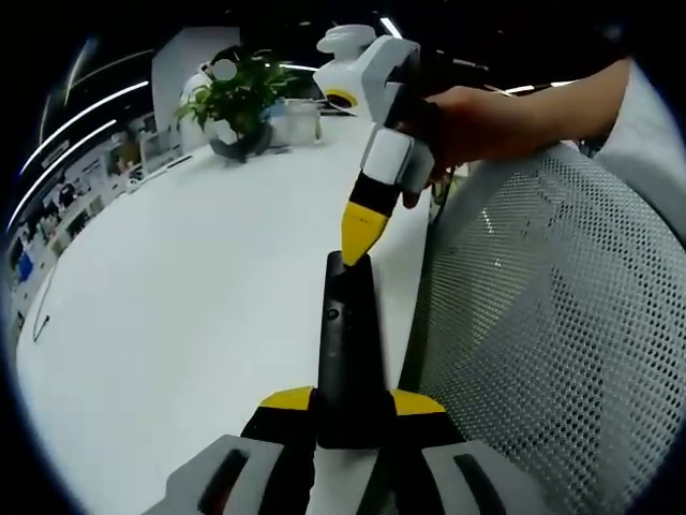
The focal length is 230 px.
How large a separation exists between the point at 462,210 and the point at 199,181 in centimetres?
52.5

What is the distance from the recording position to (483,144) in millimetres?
129

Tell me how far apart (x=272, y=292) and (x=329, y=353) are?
90mm

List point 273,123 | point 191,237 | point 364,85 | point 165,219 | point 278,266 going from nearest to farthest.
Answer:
1. point 364,85
2. point 278,266
3. point 191,237
4. point 165,219
5. point 273,123

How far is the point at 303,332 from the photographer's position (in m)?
0.159

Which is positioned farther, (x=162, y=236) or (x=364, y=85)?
(x=162, y=236)

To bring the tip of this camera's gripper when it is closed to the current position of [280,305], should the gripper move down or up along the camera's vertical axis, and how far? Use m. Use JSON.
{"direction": "up", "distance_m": 0.026}

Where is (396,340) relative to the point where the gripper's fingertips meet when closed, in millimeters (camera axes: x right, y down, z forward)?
(31, -5, 28)

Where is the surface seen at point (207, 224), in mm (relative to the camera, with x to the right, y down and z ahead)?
(-206, -70, 264)

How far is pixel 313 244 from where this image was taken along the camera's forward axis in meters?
0.230

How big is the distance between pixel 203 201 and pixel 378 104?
0.345m

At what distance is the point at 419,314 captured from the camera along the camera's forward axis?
17.7 cm

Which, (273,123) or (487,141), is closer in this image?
(487,141)

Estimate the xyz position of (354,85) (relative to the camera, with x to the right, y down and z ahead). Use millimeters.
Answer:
(0, -134, 119)

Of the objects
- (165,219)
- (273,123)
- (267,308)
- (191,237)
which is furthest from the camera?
(273,123)

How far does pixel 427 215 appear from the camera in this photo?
10.71 inches

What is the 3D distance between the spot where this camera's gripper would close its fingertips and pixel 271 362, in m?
0.058

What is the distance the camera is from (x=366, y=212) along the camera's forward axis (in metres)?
0.138

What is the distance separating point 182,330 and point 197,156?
84.7 centimetres

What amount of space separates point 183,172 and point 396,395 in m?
0.766

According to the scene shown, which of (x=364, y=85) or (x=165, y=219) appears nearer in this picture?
(x=364, y=85)

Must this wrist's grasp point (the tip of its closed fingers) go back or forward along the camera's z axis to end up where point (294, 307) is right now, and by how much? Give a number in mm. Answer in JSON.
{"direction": "forward", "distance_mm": 50}

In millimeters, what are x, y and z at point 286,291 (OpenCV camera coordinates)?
(-57, 14, 185)

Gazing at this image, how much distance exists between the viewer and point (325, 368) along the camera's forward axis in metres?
0.114

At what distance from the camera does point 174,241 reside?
239mm

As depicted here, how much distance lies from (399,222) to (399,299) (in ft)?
0.377

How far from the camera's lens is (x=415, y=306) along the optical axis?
17.3cm
